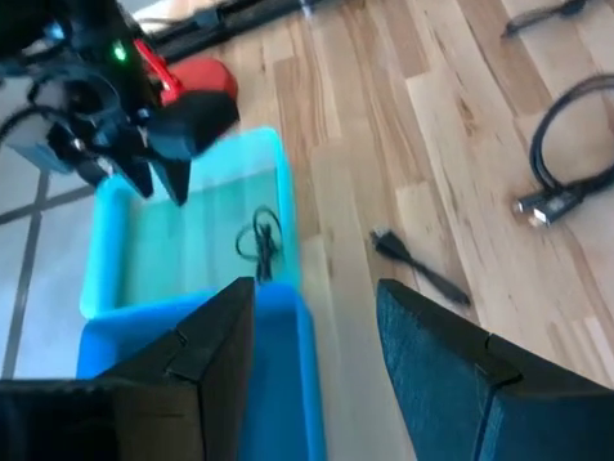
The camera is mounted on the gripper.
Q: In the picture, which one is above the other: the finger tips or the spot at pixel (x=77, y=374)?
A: the finger tips
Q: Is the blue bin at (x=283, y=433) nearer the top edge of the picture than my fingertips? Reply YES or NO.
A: NO
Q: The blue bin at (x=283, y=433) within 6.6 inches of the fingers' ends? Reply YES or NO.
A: NO
